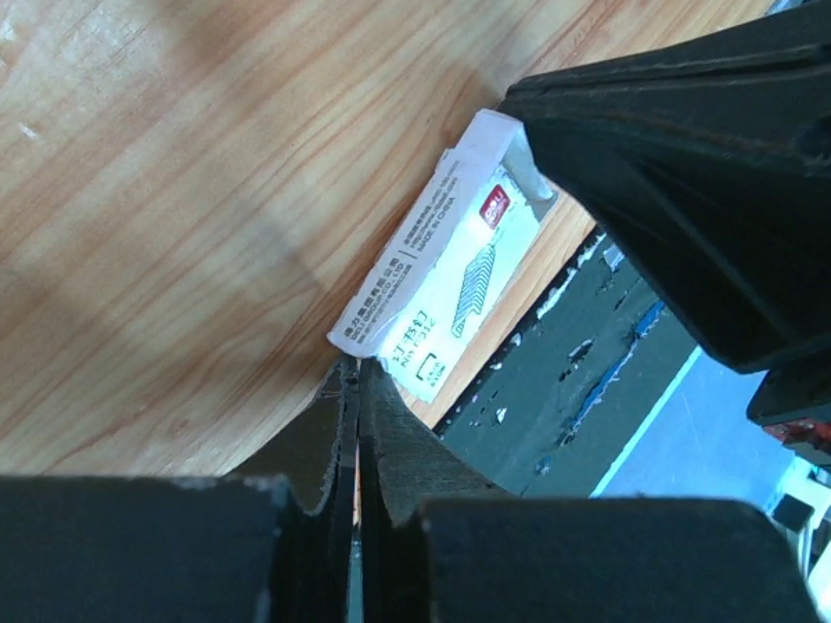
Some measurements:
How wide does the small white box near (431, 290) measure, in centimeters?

about 3.1 centimeters

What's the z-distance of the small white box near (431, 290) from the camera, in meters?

about 0.135 meters

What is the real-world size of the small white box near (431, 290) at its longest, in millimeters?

about 61 millimeters

